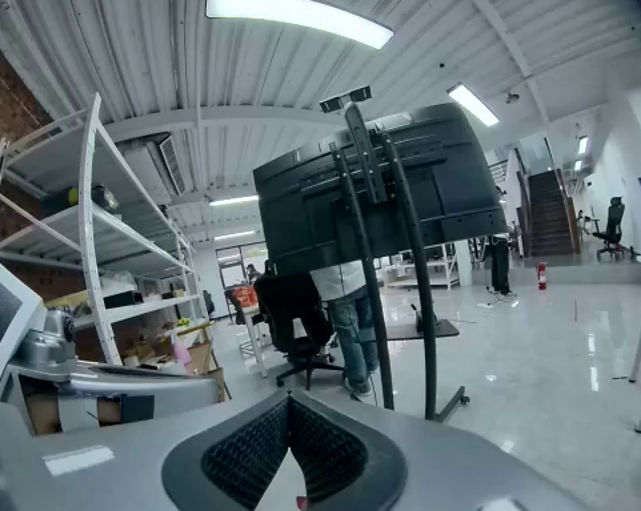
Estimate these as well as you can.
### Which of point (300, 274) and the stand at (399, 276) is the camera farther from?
the stand at (399, 276)

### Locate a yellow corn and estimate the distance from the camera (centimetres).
yellow corn not found

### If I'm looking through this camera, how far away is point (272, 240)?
111 centimetres

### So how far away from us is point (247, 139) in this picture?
244 centimetres

